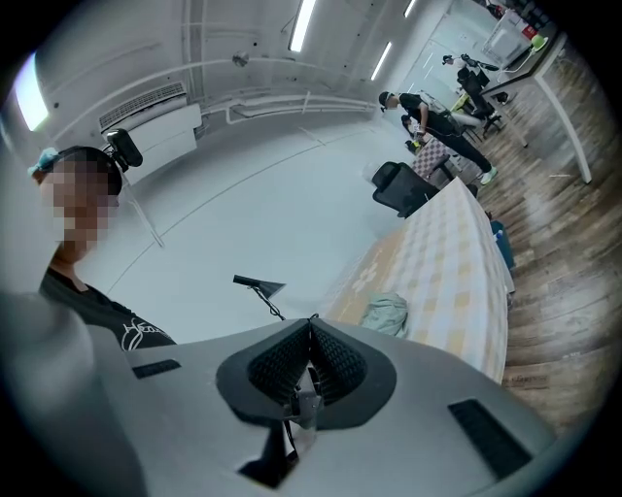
Of the surface at x=397, y=220 and the surface at x=418, y=212, the more distant from the viewpoint is the surface at x=397, y=220.
Out of the surface at x=352, y=149 and the surface at x=211, y=125, closest to the camera is the surface at x=211, y=125.
The camera is separated from the surface at x=360, y=151 by 2.37 metres.
From the lens, the surface at x=362, y=169 is about 2.11 metres away.
The camera is separated from the surface at x=231, y=133 by 1.77 metres.
